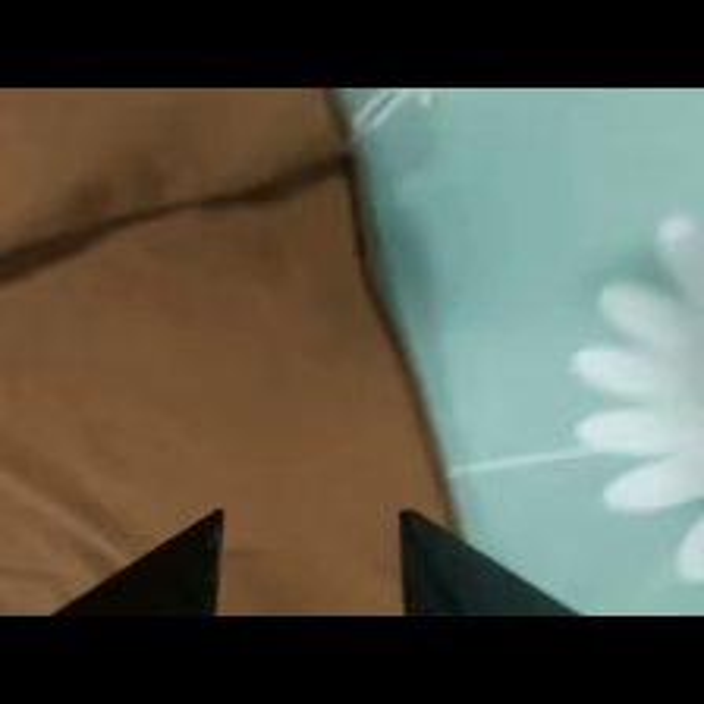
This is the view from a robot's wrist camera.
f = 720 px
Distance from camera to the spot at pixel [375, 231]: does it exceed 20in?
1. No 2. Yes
1
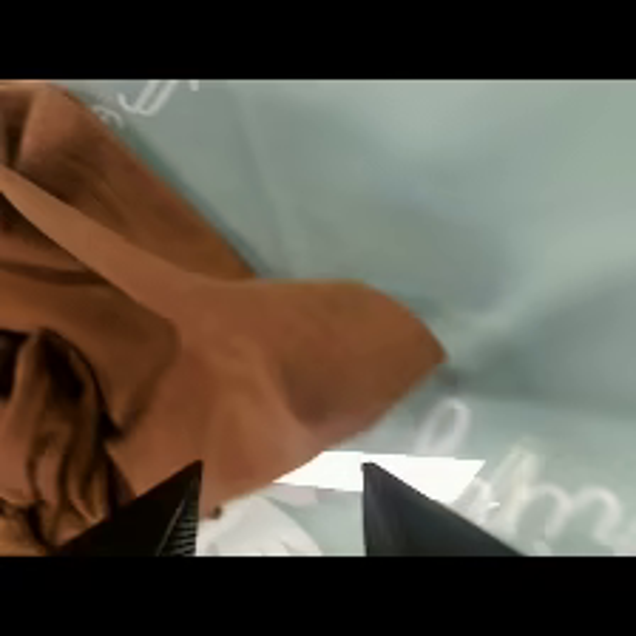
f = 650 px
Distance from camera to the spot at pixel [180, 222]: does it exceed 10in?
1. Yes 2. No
2
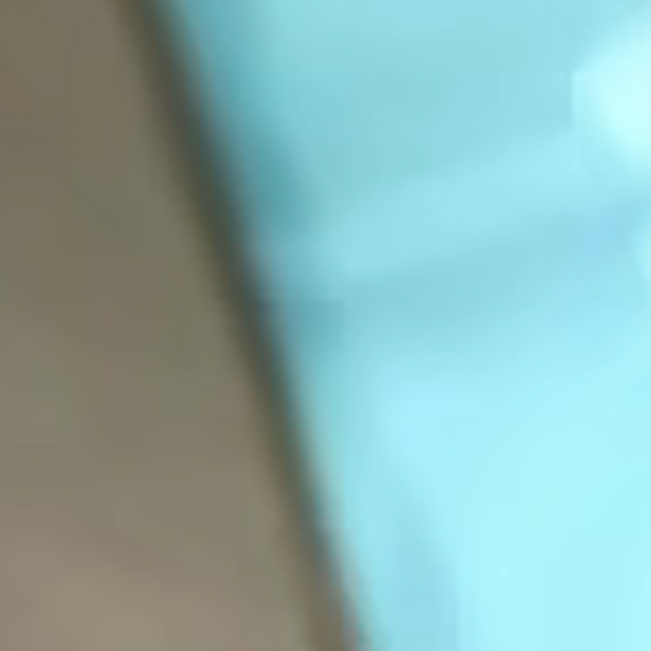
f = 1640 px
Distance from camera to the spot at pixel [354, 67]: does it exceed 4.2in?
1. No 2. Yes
2
